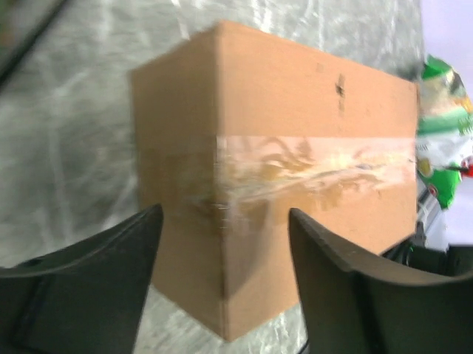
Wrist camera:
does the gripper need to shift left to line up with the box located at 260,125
No
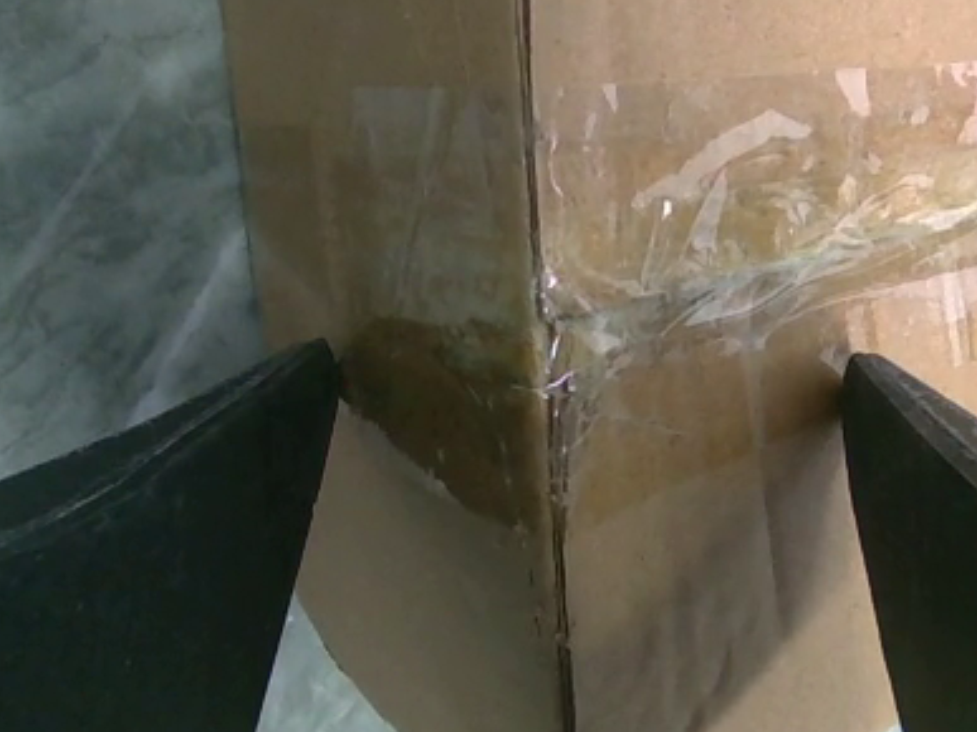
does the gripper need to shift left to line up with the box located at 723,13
No
